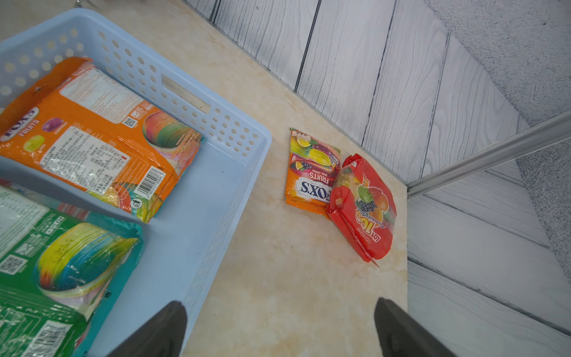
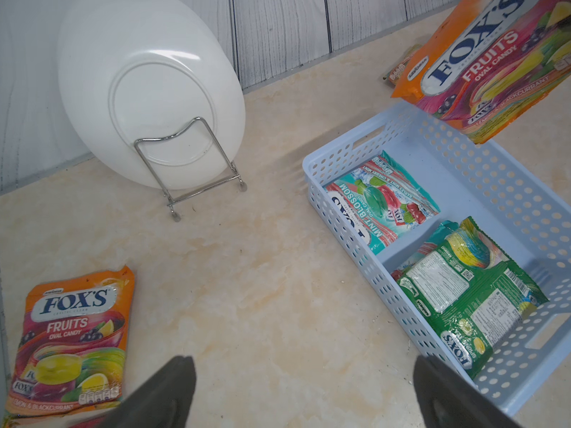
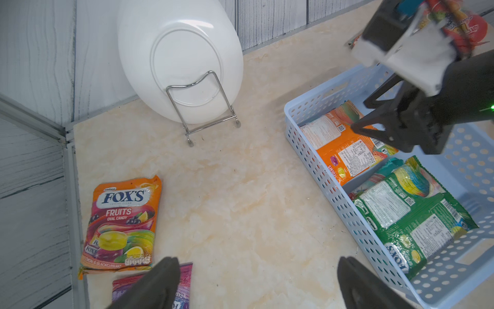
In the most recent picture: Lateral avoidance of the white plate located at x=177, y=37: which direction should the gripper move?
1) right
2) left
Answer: 1
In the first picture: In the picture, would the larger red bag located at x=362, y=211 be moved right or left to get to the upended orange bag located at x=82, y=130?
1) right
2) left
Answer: 2
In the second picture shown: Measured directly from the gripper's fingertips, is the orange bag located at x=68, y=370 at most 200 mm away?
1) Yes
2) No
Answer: 2
